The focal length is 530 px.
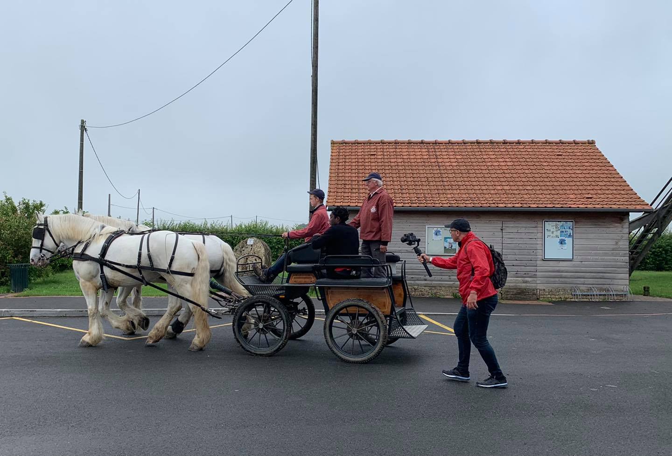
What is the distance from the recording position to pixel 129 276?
7469 millimetres

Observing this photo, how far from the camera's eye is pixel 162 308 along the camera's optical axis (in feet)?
36.9

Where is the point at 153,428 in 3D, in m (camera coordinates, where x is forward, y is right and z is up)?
(4.43, -1.52, -1.67)

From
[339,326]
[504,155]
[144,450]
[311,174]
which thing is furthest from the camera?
[504,155]

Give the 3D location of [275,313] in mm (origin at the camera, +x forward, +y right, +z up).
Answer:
(7273, -827, -1173)

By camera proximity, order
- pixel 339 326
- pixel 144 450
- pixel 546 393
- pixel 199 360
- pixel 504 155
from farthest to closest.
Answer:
pixel 504 155 > pixel 339 326 > pixel 199 360 > pixel 546 393 > pixel 144 450

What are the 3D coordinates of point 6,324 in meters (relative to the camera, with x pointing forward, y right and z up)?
(9.62, -5.97, -1.75)

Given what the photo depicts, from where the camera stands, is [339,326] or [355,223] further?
[339,326]

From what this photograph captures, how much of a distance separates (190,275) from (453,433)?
14.2 ft

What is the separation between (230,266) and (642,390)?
18.3ft

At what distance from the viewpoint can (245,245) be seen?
11.6m

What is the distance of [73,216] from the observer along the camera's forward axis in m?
7.90

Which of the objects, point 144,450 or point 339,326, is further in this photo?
point 339,326

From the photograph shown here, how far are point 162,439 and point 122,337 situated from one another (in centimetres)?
455

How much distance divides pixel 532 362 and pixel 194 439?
4516 mm

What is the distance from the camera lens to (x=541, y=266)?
15.5 m

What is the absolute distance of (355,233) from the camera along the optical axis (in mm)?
6988

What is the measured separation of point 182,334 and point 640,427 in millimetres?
6631

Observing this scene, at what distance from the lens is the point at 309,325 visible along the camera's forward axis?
8.23 m

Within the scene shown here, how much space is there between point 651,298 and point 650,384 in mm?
11335

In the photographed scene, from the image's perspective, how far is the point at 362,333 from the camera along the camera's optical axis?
684 cm

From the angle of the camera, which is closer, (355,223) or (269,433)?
(269,433)

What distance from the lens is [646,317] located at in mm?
11477
